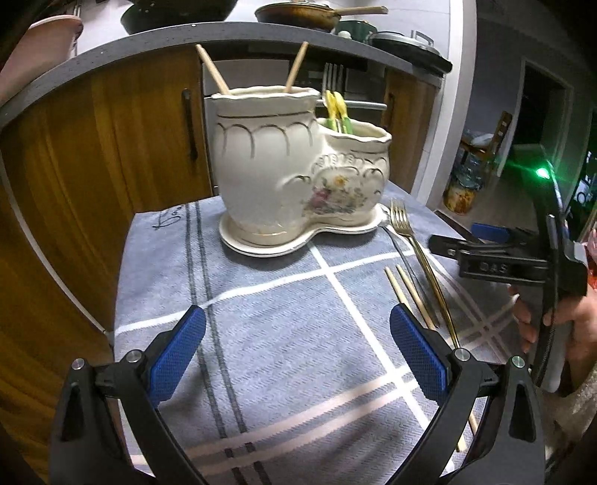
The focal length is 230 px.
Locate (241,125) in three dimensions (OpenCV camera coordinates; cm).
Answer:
(-3.7, -8.2, 13.9)

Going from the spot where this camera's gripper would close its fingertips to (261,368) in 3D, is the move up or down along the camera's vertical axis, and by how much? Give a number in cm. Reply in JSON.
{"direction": "down", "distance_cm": 5.4}

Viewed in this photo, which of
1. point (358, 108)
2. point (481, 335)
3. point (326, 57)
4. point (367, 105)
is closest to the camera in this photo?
point (481, 335)

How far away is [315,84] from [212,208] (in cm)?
43.5

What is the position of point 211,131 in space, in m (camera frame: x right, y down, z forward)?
(-0.176, -0.236, 0.415)

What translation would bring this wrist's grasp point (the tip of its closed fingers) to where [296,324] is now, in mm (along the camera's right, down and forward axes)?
(1, 29, 46)

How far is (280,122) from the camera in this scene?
0.458 ft

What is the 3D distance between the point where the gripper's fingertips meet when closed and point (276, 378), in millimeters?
62

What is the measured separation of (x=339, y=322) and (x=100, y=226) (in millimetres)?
505

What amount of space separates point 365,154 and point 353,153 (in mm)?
11

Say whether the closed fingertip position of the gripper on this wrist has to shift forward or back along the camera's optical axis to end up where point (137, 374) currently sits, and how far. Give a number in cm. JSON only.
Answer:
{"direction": "back", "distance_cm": 7.4}

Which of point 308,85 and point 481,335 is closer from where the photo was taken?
point 481,335

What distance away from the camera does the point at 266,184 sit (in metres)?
0.162

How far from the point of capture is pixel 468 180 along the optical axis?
112.9 cm

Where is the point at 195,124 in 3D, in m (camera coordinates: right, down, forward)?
(-0.200, -0.239, 0.382)

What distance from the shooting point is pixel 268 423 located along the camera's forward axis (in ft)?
0.380

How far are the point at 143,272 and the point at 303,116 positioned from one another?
21.2cm

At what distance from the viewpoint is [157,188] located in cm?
41.3

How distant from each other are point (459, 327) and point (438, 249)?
0.264 ft

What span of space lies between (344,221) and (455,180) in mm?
1459

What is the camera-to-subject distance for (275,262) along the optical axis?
8.90 inches

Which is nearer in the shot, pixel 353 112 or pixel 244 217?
pixel 244 217

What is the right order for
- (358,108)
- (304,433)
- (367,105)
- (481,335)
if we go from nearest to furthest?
(304,433) < (481,335) < (367,105) < (358,108)

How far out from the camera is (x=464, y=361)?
59mm

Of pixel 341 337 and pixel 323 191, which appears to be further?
pixel 323 191

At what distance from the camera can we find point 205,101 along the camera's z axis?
36.6 cm

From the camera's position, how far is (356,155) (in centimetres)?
18.4
